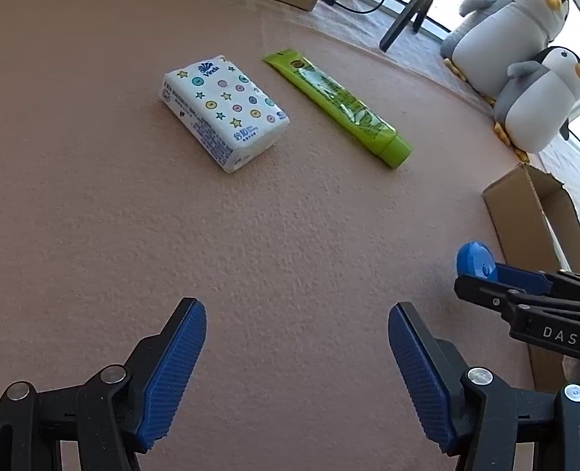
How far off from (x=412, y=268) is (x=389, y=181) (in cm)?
7.9

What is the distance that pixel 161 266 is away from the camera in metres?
0.173

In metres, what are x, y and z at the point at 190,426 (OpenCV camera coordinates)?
(-0.047, 0.092, 0.145)

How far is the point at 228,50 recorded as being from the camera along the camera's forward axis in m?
0.269

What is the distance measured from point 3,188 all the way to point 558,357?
1.508ft

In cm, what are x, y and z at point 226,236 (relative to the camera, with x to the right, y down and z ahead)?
(-3.6, 0.1, 19.8)

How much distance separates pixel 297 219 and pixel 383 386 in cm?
12.1

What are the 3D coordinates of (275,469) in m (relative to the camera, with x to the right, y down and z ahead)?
(-0.008, 0.121, 0.152)

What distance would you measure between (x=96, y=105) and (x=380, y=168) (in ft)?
0.745

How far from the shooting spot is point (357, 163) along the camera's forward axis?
10.97 inches

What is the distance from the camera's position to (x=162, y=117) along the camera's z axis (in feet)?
0.689

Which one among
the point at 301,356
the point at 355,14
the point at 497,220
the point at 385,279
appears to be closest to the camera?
the point at 301,356

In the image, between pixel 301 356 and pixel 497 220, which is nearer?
pixel 301 356

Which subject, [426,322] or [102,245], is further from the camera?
[426,322]

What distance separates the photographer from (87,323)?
14.3 centimetres

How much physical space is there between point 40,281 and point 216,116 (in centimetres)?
13.4

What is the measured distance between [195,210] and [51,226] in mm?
83

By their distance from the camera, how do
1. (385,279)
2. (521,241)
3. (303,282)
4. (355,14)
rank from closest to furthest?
1. (303,282)
2. (385,279)
3. (521,241)
4. (355,14)

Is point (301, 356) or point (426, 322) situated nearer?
point (301, 356)

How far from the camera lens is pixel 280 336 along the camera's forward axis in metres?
0.187

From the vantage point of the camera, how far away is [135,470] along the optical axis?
0.171ft

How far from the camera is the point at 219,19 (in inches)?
11.19

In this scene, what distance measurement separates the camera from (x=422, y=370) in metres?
0.084
